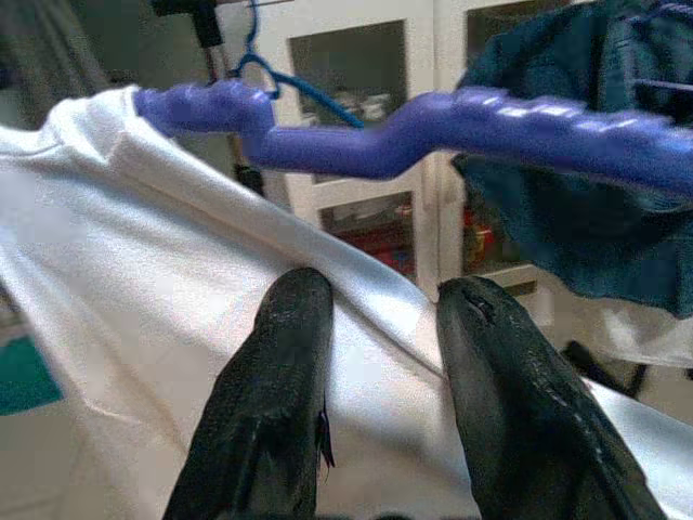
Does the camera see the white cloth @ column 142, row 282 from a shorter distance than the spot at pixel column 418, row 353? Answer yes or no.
no

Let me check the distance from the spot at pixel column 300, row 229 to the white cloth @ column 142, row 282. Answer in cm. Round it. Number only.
5

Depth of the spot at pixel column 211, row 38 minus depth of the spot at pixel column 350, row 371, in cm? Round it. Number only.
28

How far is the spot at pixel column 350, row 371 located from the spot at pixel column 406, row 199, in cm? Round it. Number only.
96

